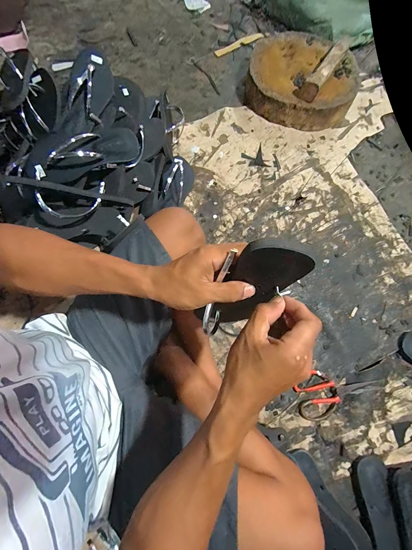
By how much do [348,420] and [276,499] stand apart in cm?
31.8

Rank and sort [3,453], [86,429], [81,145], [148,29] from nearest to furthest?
[3,453]
[86,429]
[81,145]
[148,29]

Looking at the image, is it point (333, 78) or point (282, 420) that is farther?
point (333, 78)

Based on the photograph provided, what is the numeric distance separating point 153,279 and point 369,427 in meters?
0.619

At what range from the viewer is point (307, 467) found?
541 millimetres

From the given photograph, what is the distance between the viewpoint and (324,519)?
1.679ft

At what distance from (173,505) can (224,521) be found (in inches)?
5.77

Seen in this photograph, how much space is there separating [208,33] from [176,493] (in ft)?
4.579

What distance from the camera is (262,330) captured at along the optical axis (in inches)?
10.45

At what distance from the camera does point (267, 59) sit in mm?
798

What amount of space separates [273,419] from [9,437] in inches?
21.16

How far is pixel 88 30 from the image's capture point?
94.3 centimetres

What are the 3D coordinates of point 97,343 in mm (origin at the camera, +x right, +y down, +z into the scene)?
(-189, 120, 425)

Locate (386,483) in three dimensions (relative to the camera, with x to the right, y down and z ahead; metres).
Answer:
(0.392, 0.452, 0.528)

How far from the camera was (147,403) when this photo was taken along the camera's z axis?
441 mm

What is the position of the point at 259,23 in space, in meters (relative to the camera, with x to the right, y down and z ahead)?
(0.213, -1.001, 0.968)

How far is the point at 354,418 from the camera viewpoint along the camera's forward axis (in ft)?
1.847

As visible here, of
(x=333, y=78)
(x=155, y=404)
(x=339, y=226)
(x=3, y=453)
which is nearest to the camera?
(x=3, y=453)

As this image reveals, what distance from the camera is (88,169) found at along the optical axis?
22.39 inches

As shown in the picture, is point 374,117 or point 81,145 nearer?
point 81,145

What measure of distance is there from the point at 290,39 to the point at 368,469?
127.5 centimetres

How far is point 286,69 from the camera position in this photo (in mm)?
790

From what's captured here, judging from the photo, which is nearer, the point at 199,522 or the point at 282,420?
the point at 199,522
